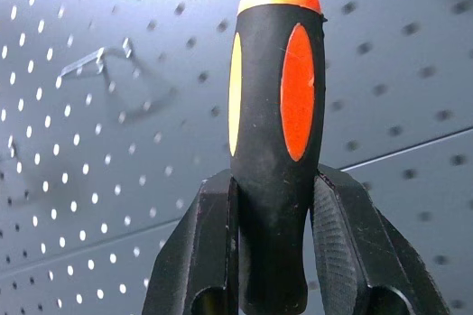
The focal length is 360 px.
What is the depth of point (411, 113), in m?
0.198
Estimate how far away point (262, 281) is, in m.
0.088
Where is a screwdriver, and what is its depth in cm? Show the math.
Location: (277, 66)
Opposite edges: (231, 166), (316, 170)
Size in pixels = sqrt((316 - 231)**2 + (170 - 166)**2) = 85 px
True size ~ 2.1 cm
Depth = focal length * true size / size in pixels = 360 * 2.1 / 85 = 8.9 cm
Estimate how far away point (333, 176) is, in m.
0.084
